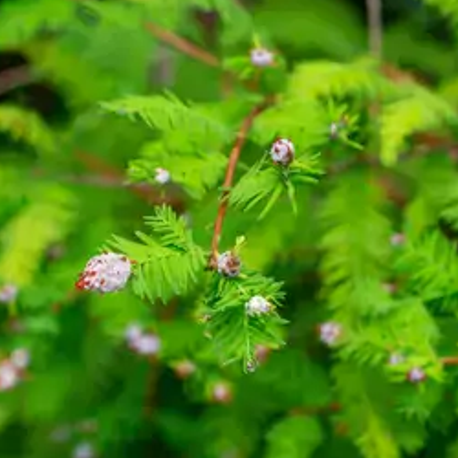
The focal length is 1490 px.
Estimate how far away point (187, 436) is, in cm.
61.1
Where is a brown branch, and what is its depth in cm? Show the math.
Pixel: (233, 173)
Opposite edges: (211, 261), (266, 98)
Apparent size = sqrt((266 - 211)^2 + (261 - 98)^2) = 172 px
True size ≈ 5.5 cm
Depth = focal length * true size / apparent size = 1490 * 5.5 / 172 = 47.6 cm
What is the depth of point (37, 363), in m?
0.62
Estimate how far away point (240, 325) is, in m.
0.43
